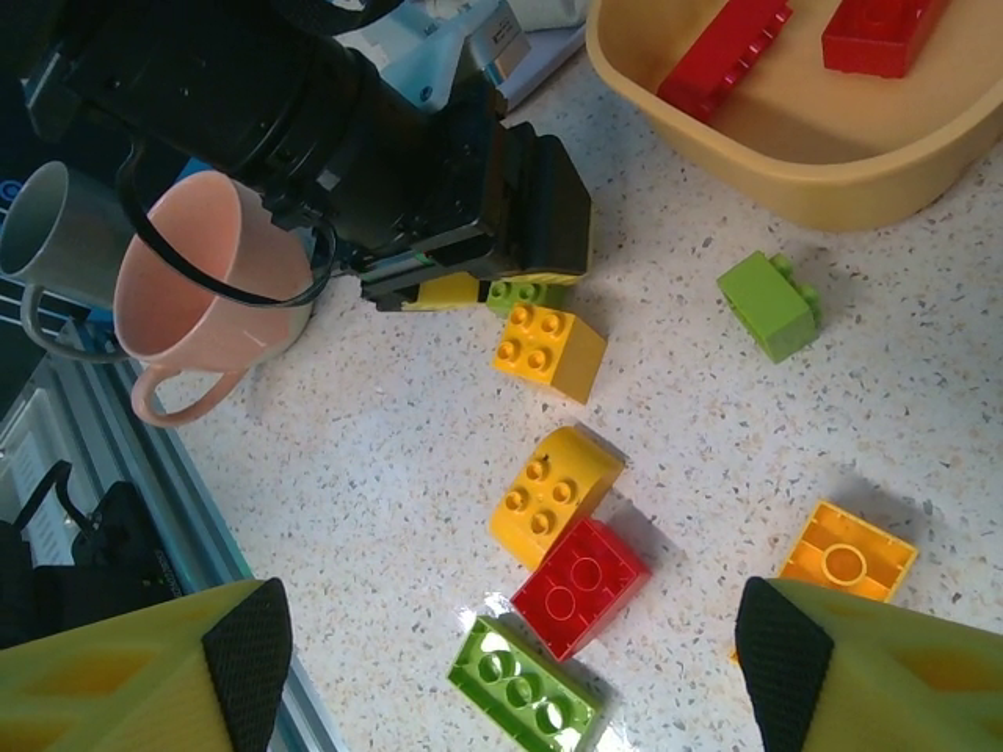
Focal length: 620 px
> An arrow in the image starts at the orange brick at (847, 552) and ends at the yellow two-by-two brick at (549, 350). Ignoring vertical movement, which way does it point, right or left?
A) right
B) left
B
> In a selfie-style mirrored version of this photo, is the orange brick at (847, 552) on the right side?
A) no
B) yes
A
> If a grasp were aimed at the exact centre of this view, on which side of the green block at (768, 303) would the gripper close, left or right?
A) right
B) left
B
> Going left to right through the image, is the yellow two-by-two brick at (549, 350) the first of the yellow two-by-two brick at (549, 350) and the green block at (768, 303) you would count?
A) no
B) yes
B
